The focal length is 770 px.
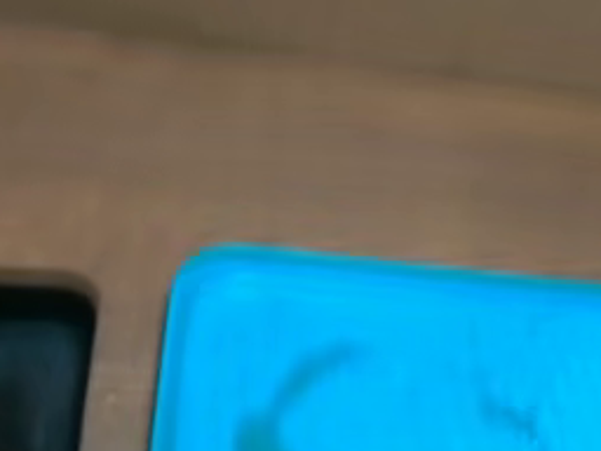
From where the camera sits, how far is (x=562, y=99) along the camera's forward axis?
0.821 metres

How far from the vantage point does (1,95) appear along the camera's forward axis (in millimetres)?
666

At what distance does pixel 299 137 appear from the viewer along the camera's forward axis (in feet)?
2.284

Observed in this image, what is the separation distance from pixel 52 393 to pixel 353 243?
0.843 ft

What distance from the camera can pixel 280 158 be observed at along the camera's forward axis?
2.200ft

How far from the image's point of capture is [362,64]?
2.604ft

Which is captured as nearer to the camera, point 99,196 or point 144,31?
point 99,196

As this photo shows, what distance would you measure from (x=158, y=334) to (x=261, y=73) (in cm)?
32.4

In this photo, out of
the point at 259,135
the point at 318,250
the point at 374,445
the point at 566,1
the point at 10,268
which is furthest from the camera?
the point at 566,1

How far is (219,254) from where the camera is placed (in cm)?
55.9

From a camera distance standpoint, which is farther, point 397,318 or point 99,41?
point 99,41

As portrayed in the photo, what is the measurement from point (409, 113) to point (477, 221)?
5.86 inches

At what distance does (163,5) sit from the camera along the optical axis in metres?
0.738

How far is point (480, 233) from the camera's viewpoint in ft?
2.128

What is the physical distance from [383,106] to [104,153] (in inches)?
10.68

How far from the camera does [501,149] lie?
739mm

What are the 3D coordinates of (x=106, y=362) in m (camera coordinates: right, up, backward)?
(-0.125, -0.090, -0.497)

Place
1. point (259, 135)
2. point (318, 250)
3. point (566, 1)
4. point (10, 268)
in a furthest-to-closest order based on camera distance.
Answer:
point (566, 1) > point (259, 135) > point (318, 250) > point (10, 268)

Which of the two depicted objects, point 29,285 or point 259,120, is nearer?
point 29,285

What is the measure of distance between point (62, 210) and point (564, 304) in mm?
396

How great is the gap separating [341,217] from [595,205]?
25.2 cm

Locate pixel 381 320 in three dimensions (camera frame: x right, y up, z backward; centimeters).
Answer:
(6.0, -7.0, -55.6)

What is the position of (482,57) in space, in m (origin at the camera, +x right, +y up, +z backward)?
(0.189, 0.171, -0.795)
